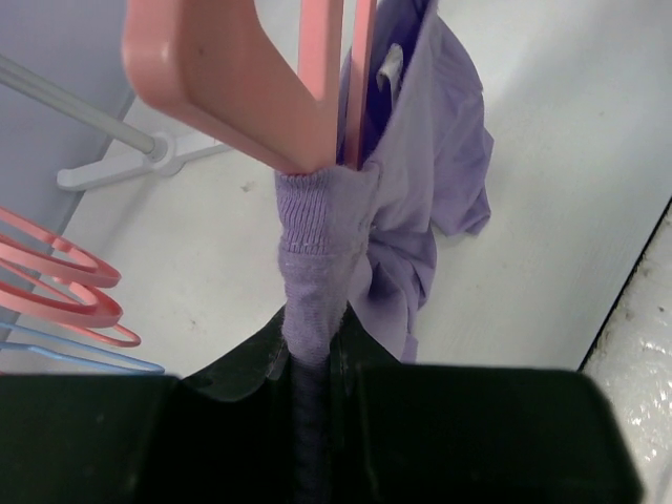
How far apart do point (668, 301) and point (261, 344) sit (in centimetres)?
45.0

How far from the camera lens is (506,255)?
441mm

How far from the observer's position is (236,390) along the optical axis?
0.221 ft

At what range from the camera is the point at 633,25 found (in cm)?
43.8

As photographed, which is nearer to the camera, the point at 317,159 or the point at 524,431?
the point at 524,431

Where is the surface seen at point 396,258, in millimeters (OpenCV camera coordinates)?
(63, 0, 401)

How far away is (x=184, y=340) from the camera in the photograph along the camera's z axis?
544mm

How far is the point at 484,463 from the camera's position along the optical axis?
0.030 m

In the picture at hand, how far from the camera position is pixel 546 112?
451mm

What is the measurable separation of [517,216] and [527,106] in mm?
128

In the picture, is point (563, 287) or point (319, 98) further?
point (563, 287)

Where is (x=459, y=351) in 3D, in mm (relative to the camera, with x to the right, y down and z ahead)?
(137, 100, 440)

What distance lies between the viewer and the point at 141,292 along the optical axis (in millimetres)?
577

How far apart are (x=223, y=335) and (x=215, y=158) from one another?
24.5cm

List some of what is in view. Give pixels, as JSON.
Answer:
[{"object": "purple t-shirt", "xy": [436, 179]}]

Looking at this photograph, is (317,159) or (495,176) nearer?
(317,159)

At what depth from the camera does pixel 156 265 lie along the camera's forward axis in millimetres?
575

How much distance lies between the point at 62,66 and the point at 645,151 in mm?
726
